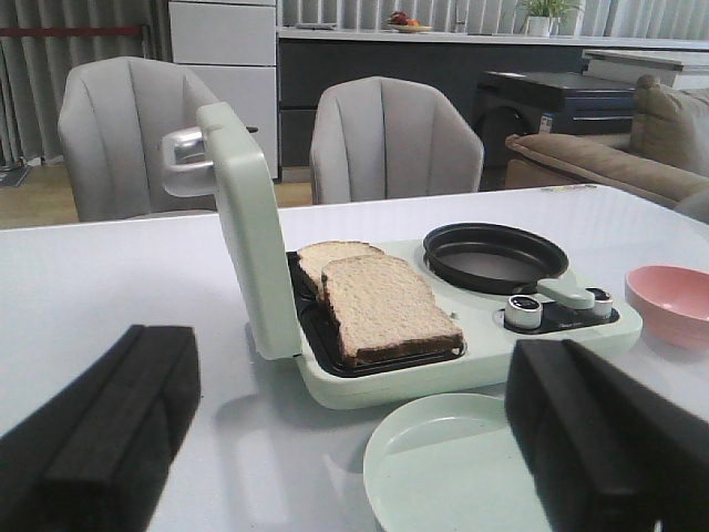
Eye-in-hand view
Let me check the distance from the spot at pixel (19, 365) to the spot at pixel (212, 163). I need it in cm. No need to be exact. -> 33
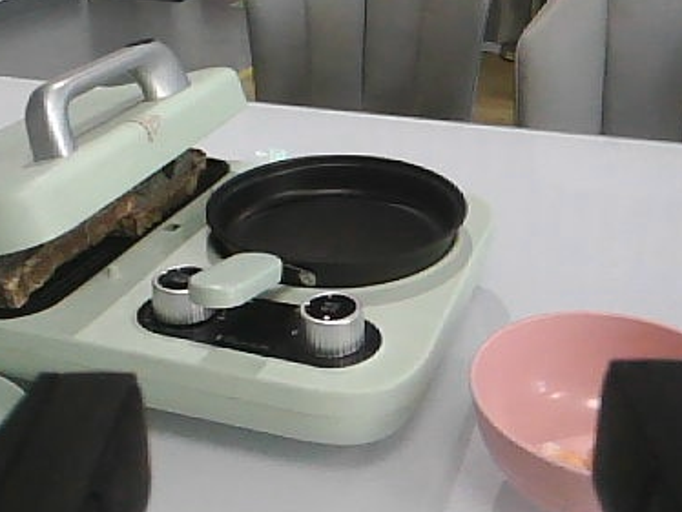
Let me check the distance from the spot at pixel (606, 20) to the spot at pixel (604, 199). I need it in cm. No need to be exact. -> 62
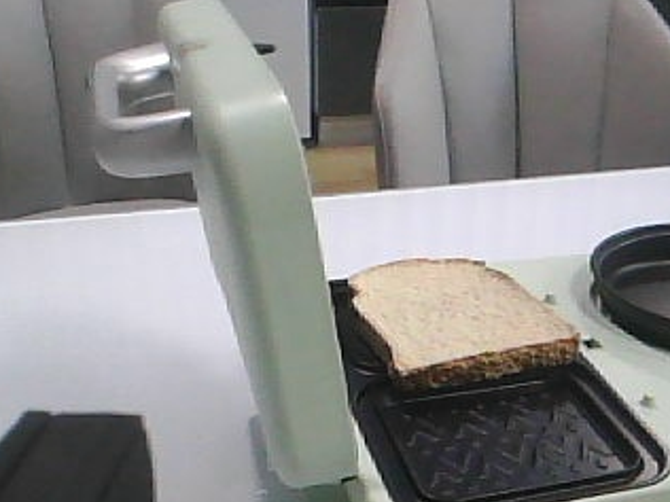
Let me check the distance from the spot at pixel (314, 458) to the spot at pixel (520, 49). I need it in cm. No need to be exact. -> 117
